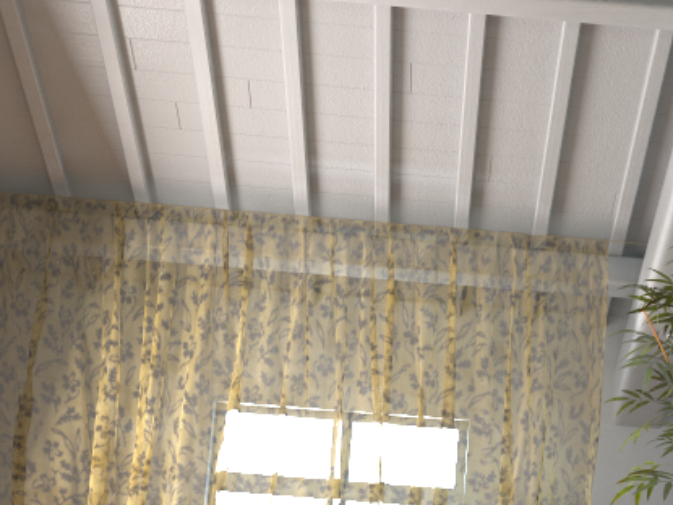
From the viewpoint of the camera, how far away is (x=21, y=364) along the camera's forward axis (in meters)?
16.9

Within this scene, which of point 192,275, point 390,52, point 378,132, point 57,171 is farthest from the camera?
point 192,275

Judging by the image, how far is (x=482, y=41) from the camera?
6.67 meters

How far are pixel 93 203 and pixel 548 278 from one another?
5690mm

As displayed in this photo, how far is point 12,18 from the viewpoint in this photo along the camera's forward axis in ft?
22.8

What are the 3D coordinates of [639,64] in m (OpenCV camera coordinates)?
(1.43, -0.89, 6.75)

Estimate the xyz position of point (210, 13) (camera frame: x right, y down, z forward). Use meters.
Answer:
(-0.57, -1.09, 6.85)

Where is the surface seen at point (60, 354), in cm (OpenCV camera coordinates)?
(-310, 118, 1683)

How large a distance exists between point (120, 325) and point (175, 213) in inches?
54.8

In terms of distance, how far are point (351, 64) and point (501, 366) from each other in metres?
7.89

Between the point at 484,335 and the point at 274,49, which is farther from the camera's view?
the point at 484,335

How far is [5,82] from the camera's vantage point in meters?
7.39

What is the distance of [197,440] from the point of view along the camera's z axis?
15.8m

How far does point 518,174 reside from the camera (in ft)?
24.5

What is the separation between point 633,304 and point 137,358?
9.69 metres

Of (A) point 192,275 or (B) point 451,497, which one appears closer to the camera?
(B) point 451,497

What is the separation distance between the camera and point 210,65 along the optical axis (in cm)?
703

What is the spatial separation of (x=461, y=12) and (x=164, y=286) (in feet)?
34.8

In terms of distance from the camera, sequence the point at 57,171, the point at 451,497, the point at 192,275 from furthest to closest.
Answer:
the point at 192,275, the point at 451,497, the point at 57,171

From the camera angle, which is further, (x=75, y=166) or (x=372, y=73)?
(x=75, y=166)

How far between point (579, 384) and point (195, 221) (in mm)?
4894

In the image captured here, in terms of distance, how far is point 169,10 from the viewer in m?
6.86

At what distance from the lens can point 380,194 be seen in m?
7.64
